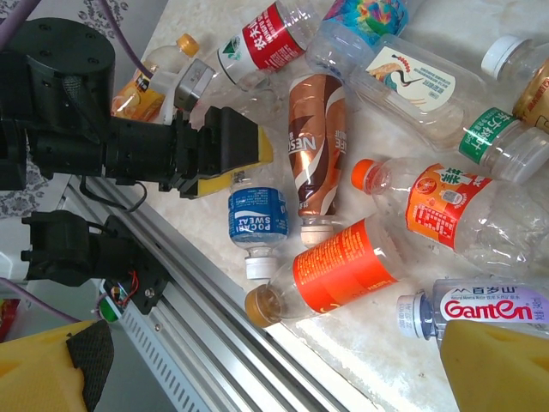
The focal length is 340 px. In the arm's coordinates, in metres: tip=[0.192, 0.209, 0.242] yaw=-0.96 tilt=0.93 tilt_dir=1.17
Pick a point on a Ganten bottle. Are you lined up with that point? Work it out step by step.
Ganten bottle: pixel (480, 309)
Where the gripper would land if it went straight down: (425, 320)
Offset right in the picture ≈ 0.036 m
Offset up in the picture ≈ 0.008 m
Picture right, in the arm's axes = (cos(yaw), sin(yaw)) = (cos(-0.96), sin(-0.96)) = (0.574, -0.819)
Picture up, in the arm's axes = (-sin(yaw), cos(yaw)) = (0.819, 0.574)
Move = offset right × picture right + offset up × picture up = 0.036 × (0.574, -0.819) + 0.008 × (0.819, 0.574) = (0.027, -0.025) m
Goal = tip + move = (0.192, 0.209) + (0.027, -0.025) = (0.219, 0.184) m
Distance to move = √(0.027² + (-0.025)²) = 0.037 m
Lined up (within 0.02 m)? 0.037 ≥ 0.02, so no
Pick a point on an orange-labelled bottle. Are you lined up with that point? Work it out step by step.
Orange-labelled bottle: pixel (343, 266)
Where the gripper would land if it went straight down: (425, 320)
Offset right in the picture ≈ -0.053 m
Offset up in the picture ≈ 0.041 m
Picture right, in the arm's axes = (cos(yaw), sin(yaw)) = (cos(-0.96), sin(-0.96)) = (0.574, -0.819)
Picture up, in the arm's axes = (-sin(yaw), cos(yaw)) = (0.819, 0.574)
Move = offset right × picture right + offset up × picture up = -0.053 × (0.574, -0.819) + 0.041 × (0.819, 0.574) = (0.003, 0.067) m
Goal = tip + move = (0.192, 0.209) + (0.003, 0.067) = (0.195, 0.276) m
Distance to move = √(0.003² + 0.067²) = 0.067 m
Lined up (within 0.02 m)? 0.067 ≥ 0.02, so no
